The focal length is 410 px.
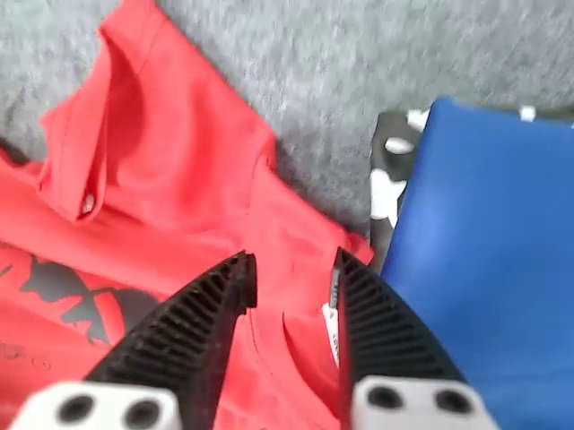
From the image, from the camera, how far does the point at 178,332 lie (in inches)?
3.68

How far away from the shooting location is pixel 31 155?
19.2 centimetres

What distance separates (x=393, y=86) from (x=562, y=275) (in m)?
0.104

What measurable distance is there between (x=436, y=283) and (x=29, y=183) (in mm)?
190

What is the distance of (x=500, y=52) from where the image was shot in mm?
167

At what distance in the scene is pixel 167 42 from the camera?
16.9cm

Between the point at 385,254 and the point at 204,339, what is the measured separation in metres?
0.117

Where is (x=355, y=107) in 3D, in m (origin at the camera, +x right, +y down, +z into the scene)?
(0.032, -0.045, 0.178)

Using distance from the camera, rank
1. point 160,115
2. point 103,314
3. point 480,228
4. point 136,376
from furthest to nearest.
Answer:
point 103,314 > point 160,115 > point 480,228 > point 136,376

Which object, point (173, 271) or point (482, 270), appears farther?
point (173, 271)

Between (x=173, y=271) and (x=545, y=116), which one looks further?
(x=173, y=271)

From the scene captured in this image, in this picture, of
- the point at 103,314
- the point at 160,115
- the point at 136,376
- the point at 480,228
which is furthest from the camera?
the point at 103,314

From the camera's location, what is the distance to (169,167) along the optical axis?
0.182m

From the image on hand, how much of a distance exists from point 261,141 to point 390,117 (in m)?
0.056

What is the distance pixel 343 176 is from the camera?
19.0 cm

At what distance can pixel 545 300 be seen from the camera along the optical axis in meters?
0.171

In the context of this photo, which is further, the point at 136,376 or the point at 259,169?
the point at 259,169

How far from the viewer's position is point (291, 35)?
0.167 meters

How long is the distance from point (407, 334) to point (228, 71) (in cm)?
13.0

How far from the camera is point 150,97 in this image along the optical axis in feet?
0.582

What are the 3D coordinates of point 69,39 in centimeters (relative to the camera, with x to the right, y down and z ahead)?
(-8.8, -7.1, 17.0)

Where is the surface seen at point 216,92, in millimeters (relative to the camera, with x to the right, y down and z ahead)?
(-28, -51, 176)

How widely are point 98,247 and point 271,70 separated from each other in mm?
116
